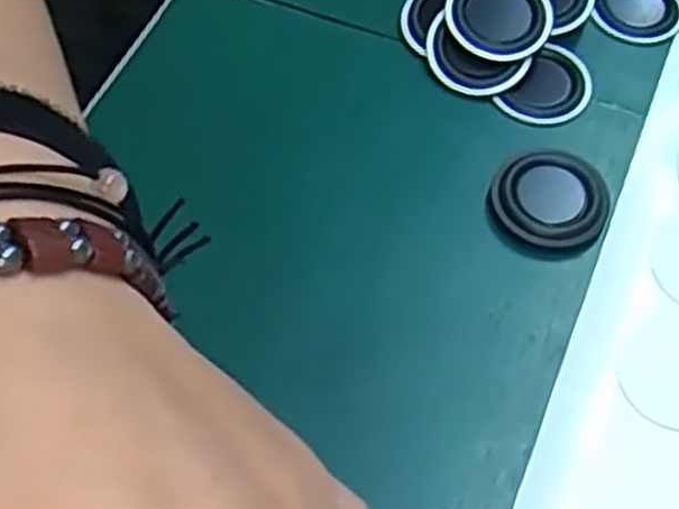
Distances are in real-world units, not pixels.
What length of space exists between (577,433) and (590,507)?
0.83 inches

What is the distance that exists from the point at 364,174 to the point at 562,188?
0.071m

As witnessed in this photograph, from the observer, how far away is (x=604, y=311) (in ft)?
0.899

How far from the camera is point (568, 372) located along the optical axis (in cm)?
26.6

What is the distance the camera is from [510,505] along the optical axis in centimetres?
25.0

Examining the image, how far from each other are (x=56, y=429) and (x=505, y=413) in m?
0.145

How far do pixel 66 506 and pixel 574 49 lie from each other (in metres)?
0.251

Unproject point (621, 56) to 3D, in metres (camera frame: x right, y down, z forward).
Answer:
(0.106, -0.075, 0.329)

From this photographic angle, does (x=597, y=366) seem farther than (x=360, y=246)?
No

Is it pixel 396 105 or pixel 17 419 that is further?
pixel 396 105

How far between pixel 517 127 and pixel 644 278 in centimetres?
7.3

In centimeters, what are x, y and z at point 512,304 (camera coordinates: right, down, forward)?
(5.4, 1.6, 28.1)

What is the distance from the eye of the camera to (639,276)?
10.90 inches

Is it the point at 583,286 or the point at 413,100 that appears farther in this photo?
the point at 413,100

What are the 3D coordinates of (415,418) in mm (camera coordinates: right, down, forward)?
(23, 48, 267)

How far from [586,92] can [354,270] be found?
0.351ft

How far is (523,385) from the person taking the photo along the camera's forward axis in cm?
26.7

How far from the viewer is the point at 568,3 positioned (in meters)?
0.329

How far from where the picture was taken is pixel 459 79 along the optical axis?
323mm

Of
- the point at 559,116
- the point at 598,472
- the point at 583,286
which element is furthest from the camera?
the point at 559,116

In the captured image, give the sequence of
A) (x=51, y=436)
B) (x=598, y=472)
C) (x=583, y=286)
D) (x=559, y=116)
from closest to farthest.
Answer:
1. (x=51, y=436)
2. (x=598, y=472)
3. (x=583, y=286)
4. (x=559, y=116)

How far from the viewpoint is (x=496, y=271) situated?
29.0 centimetres

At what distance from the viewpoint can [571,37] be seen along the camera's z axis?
32.9cm
